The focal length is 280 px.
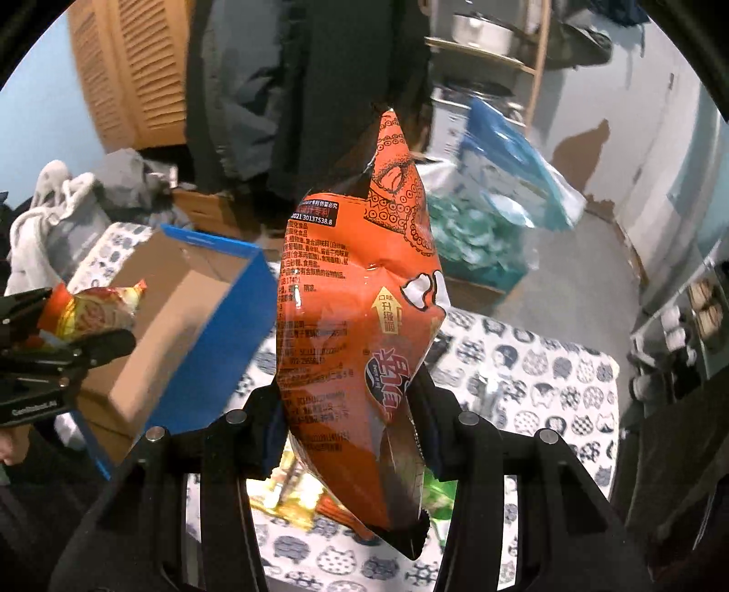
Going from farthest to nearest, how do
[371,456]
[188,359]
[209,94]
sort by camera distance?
[209,94], [188,359], [371,456]

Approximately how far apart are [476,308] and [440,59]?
2.454 ft

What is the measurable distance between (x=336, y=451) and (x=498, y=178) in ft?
1.362

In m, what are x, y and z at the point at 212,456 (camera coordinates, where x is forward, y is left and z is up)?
(0.058, 0.037, -0.043)

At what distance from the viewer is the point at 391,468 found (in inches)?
3.20

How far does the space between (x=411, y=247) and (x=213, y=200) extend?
92.6 centimetres

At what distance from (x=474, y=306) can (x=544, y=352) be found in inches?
8.84

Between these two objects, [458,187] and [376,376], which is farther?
[458,187]

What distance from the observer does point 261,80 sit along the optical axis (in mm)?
426

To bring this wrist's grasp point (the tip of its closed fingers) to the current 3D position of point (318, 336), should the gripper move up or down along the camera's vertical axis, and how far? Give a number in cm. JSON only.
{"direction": "up", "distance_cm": 2.3}

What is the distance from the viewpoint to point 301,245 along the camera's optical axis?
0.095m

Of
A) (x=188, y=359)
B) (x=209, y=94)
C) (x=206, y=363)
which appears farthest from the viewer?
(x=209, y=94)

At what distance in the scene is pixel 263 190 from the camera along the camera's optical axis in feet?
2.163

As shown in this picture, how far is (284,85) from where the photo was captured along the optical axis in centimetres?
46.2

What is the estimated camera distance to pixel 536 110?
647 millimetres

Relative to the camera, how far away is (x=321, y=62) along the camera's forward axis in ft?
1.026

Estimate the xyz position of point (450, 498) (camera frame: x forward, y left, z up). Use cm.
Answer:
(20.6, -9.4, -19.7)

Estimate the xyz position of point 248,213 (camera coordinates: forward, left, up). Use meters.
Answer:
(0.902, 0.360, 0.280)

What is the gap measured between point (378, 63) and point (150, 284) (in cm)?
49.6

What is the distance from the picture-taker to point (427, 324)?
0.094 metres

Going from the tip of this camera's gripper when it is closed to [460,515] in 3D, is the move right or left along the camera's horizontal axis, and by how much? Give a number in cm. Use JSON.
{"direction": "right", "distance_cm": 2.2}

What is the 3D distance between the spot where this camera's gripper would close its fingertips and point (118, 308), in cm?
17.0

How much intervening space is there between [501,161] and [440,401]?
383 millimetres

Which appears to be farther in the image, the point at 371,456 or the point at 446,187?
the point at 446,187

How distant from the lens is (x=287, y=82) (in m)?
0.425

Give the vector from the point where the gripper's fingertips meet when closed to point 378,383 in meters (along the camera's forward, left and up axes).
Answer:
(-0.042, -0.007, 0.008)

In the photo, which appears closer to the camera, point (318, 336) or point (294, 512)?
point (318, 336)
